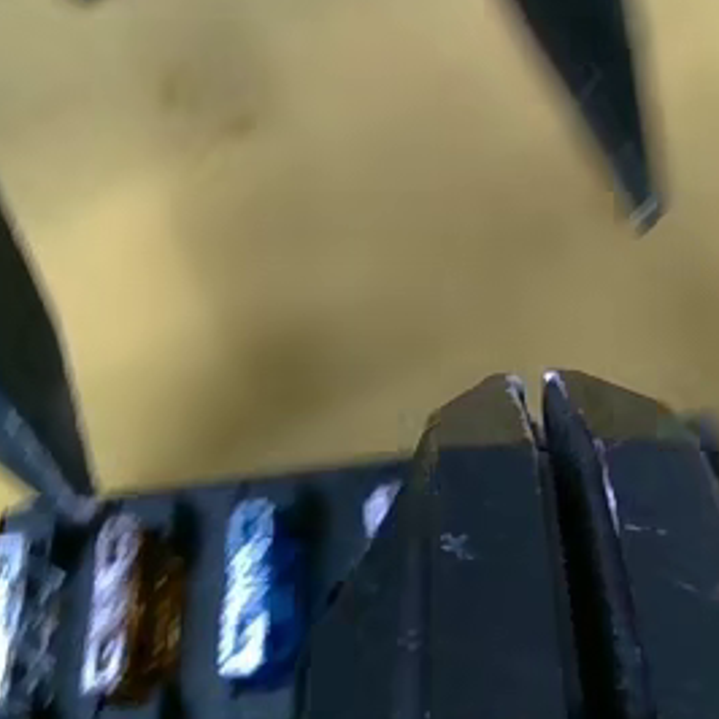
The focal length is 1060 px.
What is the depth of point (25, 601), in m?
0.133
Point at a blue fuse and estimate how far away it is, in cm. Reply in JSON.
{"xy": [263, 612], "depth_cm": 12.2}
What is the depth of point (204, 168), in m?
0.196
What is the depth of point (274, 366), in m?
0.173
